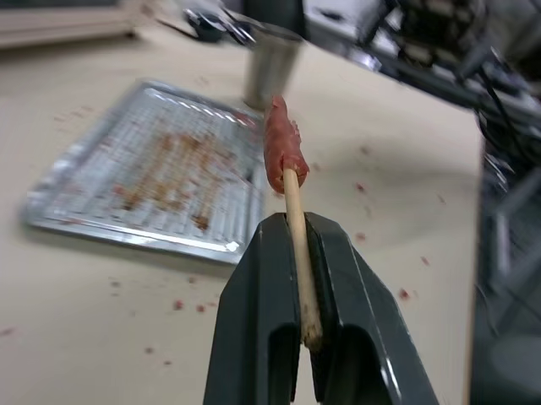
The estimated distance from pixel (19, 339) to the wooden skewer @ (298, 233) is 5.5 inches.
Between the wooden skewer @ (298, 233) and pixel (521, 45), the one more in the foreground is the wooden skewer @ (298, 233).
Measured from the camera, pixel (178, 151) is 11.1 inches away.
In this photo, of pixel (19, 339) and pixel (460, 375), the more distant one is pixel (460, 375).
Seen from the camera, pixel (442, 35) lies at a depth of 10.9 inches.
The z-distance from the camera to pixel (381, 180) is 13.0 inches.
